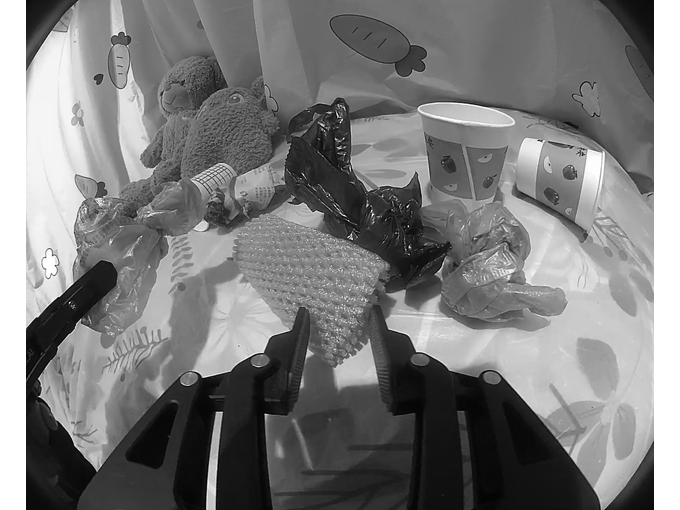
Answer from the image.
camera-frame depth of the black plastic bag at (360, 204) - 5.1 inches
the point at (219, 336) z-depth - 6.2 inches
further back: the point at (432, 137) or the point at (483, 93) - the point at (483, 93)
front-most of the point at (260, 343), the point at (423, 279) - the point at (423, 279)
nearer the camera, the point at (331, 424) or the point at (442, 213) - the point at (331, 424)
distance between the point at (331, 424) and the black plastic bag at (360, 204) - 4.6 inches
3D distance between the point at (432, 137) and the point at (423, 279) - 3.7 inches
